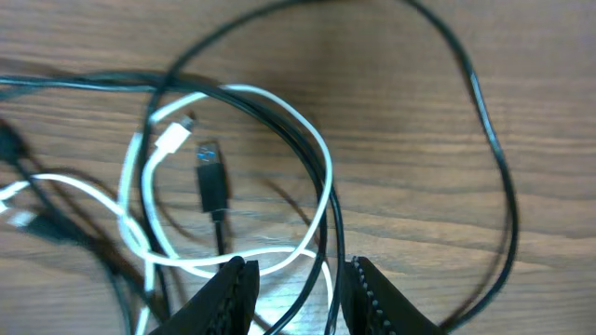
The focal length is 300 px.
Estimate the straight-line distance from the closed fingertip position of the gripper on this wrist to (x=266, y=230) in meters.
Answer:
0.091

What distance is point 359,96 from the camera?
0.629 feet

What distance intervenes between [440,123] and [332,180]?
0.081 metres

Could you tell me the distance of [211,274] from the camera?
0.586ft

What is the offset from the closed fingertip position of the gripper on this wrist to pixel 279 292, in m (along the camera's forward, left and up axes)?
(0.089, 0.012, -0.042)

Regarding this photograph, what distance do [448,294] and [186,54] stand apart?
0.734 feet

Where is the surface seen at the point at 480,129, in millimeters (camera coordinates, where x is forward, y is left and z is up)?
(200, -119, 25)

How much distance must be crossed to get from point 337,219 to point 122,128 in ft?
0.456

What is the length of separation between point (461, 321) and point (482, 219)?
68mm

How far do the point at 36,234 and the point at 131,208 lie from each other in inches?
2.07

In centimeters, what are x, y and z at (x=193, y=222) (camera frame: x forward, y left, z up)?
(18.0, 6.4, -3.3)

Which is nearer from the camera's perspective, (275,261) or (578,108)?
(275,261)

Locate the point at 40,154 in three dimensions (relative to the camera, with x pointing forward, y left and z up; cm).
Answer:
(17.2, 15.0, 0.8)

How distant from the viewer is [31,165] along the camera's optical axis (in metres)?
0.172

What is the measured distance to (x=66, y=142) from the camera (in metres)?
0.174

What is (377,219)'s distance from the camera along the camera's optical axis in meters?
0.191

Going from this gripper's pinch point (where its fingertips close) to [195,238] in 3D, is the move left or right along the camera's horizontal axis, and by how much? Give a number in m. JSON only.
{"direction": "left", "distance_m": 0.062}

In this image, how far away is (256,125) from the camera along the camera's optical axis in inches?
7.26

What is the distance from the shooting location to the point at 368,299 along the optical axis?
7.1 centimetres

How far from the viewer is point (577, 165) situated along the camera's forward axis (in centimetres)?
20.6

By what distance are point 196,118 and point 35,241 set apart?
115 millimetres

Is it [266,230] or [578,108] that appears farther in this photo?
[578,108]

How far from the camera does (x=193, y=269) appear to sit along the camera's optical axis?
0.582 feet

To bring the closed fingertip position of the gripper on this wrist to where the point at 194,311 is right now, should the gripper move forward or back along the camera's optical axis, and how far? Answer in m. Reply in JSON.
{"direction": "back", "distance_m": 0.034}
